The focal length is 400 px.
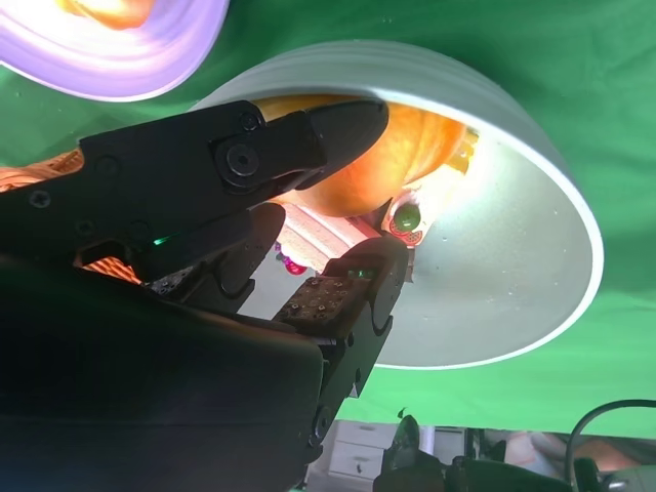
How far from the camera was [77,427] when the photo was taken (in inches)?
1.84

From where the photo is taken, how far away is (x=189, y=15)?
19.0 cm

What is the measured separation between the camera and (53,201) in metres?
0.06

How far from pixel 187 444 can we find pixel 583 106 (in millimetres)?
219

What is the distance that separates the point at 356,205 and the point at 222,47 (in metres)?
0.13

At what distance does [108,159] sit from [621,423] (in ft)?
2.07

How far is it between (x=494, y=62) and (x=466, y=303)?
0.14 m

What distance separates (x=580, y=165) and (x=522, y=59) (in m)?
0.08

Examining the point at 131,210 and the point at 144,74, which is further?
the point at 144,74

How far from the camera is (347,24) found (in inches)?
7.29

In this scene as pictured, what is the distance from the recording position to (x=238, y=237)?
0.08 meters

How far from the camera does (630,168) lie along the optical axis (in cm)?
21.4

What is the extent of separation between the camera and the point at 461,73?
129mm

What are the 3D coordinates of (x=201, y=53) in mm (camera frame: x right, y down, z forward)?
(-63, -92, 190)

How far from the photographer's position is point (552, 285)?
0.19 meters

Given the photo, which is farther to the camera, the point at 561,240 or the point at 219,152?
the point at 561,240

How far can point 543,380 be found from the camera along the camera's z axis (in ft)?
1.47

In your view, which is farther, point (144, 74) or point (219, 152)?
point (144, 74)

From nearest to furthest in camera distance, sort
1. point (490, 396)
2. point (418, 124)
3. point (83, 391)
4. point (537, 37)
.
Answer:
point (83, 391)
point (418, 124)
point (537, 37)
point (490, 396)

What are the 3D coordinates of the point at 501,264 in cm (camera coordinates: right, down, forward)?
(9.6, 1.1, 22.6)

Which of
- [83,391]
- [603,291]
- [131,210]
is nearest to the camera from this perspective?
[83,391]

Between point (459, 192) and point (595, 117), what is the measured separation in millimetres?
74

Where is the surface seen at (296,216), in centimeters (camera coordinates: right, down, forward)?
(-1.8, -1.4, 20.2)
